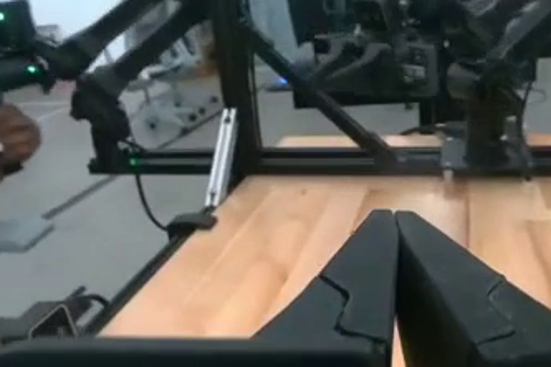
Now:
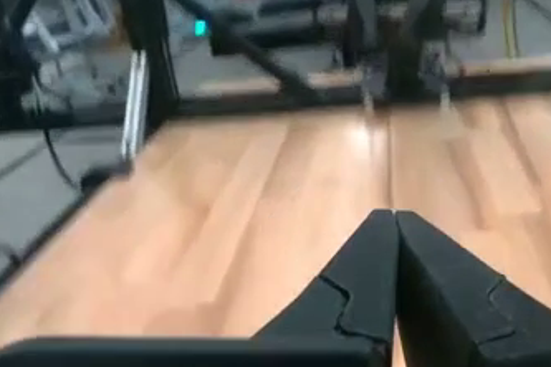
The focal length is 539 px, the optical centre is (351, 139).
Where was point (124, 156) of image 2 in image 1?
[208, 206]
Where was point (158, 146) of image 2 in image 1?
[240, 198]
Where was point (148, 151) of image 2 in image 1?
[230, 202]
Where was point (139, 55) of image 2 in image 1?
[230, 111]
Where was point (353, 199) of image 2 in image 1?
hidden
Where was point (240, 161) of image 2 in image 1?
[318, 222]
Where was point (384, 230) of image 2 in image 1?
on the gripper
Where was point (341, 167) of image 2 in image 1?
hidden
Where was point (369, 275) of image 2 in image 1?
on the gripper
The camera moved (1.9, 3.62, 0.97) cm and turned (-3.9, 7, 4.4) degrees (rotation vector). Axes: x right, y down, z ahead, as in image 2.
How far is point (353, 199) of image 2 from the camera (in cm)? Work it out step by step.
Match in image 1: hidden, so can't triangulate
Depth by eye: about 53.6 cm
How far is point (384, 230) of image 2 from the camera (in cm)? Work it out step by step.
Match in image 1: it moves with the camera, so can't triangulate
Depth by eye: about 9.4 cm
